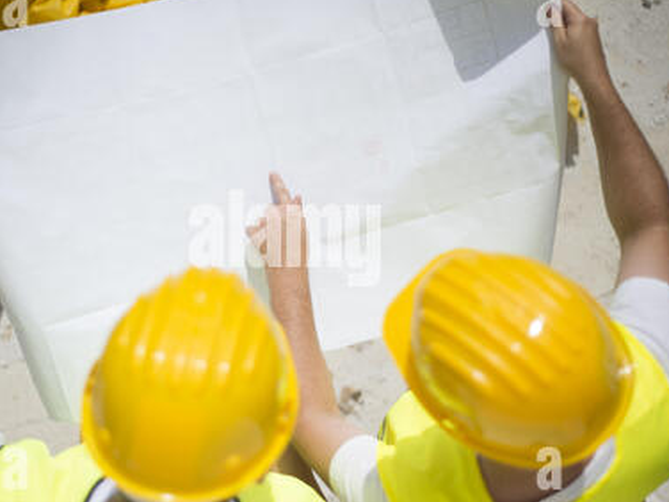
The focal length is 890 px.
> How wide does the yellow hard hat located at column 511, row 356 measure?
0.21 meters
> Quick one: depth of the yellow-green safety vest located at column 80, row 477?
1.12 meters
